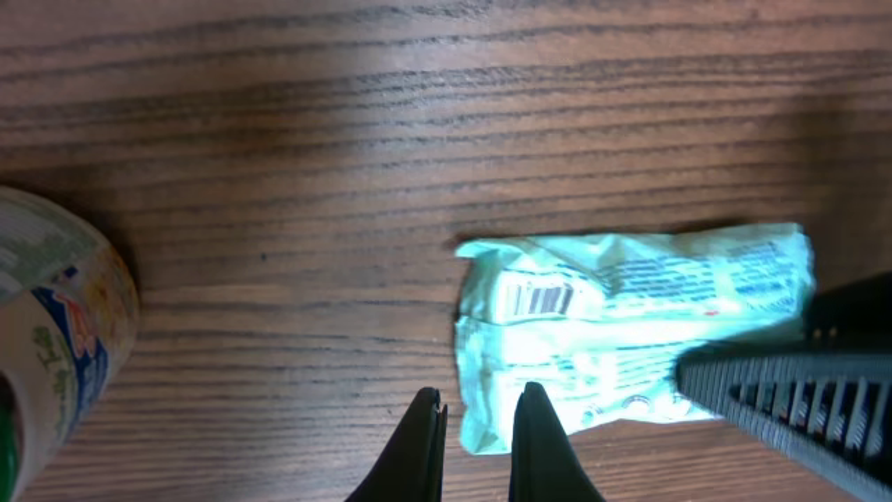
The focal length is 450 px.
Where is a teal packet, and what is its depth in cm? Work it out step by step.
Position in the image: (587, 307)
Edge pixels: (455, 348), (798, 330)
Span in the image = √((798 - 455)² + (348 - 330)²) = 343 px
Real span ≈ 12.3 cm
Distance = focal length · real span / span in the image = 450 · 12.3 / 343 = 16.1 cm
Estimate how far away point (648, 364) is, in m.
0.16
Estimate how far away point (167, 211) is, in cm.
13.1
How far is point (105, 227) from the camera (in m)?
0.13
